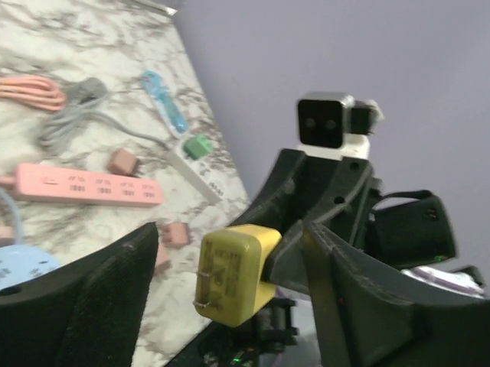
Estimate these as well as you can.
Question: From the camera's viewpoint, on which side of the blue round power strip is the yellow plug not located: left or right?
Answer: left

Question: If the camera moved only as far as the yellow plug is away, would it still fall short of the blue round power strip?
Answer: yes

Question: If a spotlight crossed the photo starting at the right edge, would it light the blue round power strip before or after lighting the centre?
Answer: after

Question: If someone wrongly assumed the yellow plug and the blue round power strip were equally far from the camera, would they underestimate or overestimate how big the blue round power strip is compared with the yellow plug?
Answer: underestimate

